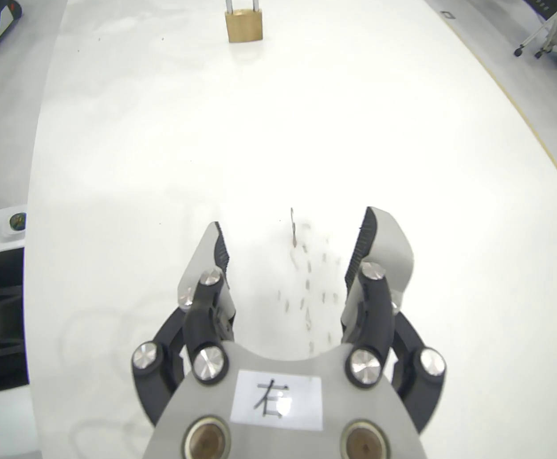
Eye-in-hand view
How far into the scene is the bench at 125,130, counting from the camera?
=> 21.3cm
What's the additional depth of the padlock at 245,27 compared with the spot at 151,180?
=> 3.9cm
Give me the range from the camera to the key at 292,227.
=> 18.4cm
